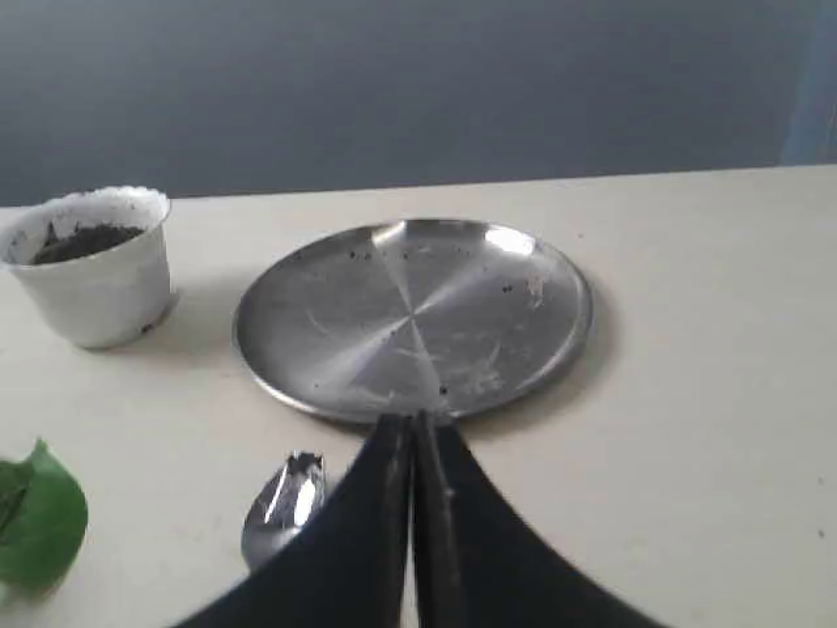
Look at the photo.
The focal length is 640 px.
(1) Euclidean distance, fingertips → the green leaf seen at 37,518? Reply in plain English.
Solution: The Euclidean distance from the gripper fingertips to the green leaf seen at 37,518 is 0.307 m.
